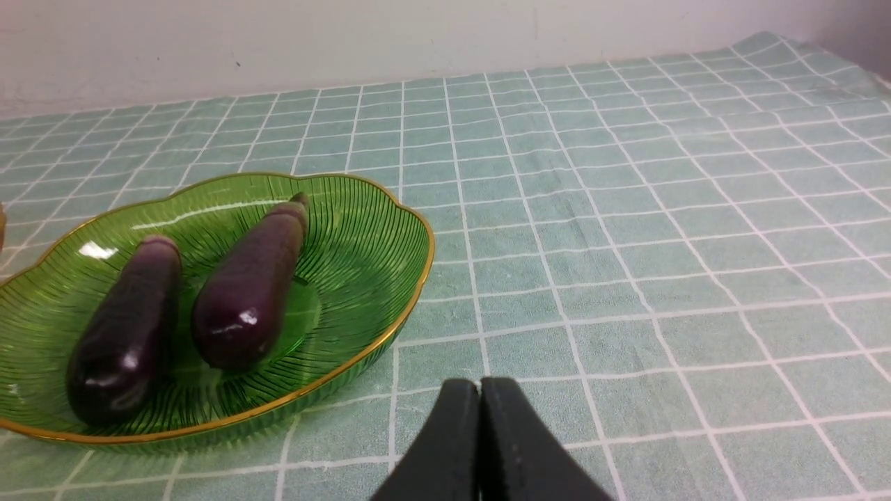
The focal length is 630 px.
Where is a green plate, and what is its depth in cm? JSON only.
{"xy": [366, 256], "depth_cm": 42.2}
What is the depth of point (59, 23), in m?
0.704
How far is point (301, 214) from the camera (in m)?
0.436
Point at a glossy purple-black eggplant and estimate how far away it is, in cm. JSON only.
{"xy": [119, 355], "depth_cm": 30.9}
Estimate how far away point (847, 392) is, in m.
0.304
